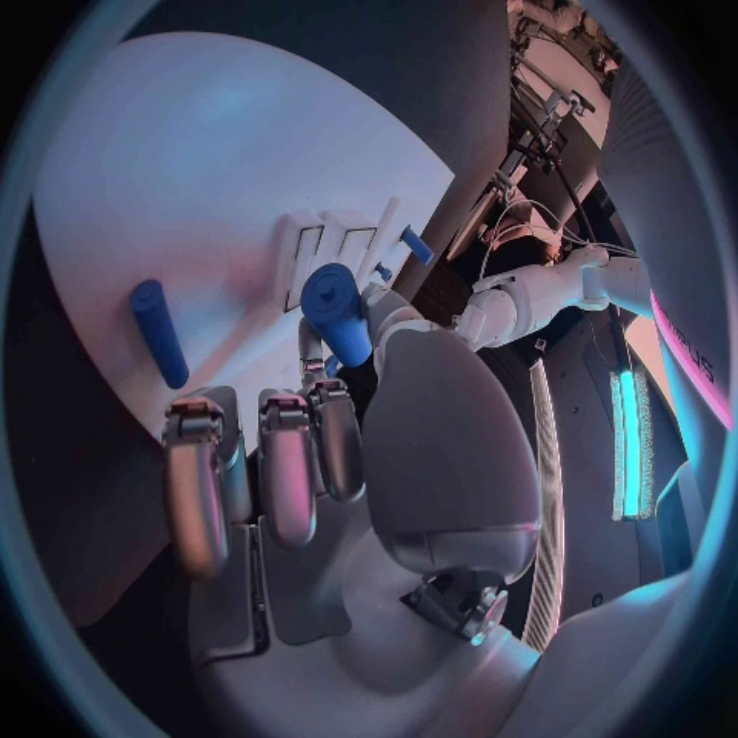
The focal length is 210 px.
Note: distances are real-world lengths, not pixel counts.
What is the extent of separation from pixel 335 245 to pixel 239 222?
0.063 metres

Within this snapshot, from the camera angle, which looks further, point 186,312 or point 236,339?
point 236,339

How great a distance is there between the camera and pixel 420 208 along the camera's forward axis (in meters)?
0.226

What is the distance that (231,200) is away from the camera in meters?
0.067

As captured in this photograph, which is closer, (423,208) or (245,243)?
(245,243)

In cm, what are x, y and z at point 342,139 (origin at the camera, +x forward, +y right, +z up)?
(8.7, -1.1, 10.1)

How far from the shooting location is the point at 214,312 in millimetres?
97

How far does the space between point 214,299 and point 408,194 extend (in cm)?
19.2

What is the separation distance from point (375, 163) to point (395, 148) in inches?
0.88

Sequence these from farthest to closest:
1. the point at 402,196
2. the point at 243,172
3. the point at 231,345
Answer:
the point at 402,196
the point at 231,345
the point at 243,172

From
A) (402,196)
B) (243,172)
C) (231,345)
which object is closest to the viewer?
(243,172)

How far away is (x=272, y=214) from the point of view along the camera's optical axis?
0.090m

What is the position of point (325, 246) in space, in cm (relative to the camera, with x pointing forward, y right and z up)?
(12.1, -2.4, 6.1)

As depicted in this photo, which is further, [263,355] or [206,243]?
[263,355]

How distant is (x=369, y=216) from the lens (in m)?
0.161

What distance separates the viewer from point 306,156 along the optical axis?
0.080 metres

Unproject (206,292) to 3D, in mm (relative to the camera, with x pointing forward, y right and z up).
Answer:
(85, -79, 31)

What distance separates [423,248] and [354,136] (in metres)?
0.146

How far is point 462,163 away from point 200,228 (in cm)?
35.0

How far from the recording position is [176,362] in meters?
0.078

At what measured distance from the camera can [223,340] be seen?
117 mm

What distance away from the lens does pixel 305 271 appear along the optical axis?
0.127m

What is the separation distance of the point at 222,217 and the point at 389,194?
14.3cm
